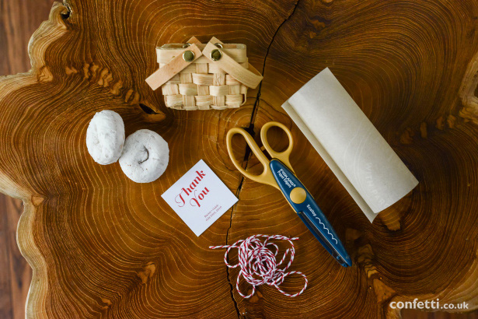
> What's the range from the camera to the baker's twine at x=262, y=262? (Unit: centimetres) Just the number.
37.9
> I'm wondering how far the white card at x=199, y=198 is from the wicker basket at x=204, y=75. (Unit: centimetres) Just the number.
11.8
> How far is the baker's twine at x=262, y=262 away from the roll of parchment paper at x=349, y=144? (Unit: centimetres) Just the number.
13.8
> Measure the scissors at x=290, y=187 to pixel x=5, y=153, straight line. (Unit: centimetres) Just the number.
26.9
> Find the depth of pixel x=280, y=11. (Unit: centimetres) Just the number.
37.4
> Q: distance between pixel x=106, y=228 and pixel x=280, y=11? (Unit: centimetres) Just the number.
26.4
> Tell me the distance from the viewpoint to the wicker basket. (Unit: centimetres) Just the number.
35.4
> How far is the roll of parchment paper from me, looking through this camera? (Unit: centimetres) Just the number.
35.9
